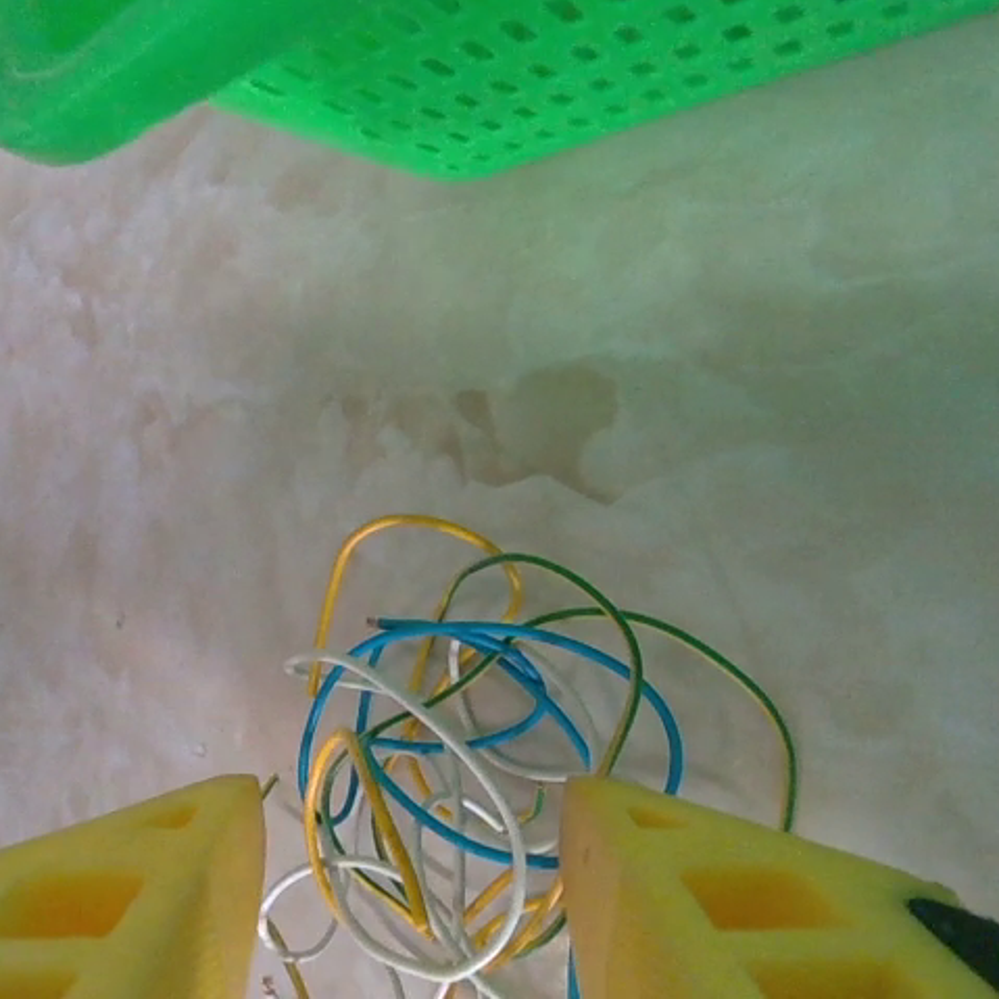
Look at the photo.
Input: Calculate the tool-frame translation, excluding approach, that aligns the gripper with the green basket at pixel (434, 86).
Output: right by 4 mm and up by 76 mm
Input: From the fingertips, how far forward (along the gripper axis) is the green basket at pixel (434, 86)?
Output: 77 mm
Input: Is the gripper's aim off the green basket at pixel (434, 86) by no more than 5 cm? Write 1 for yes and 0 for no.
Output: 0
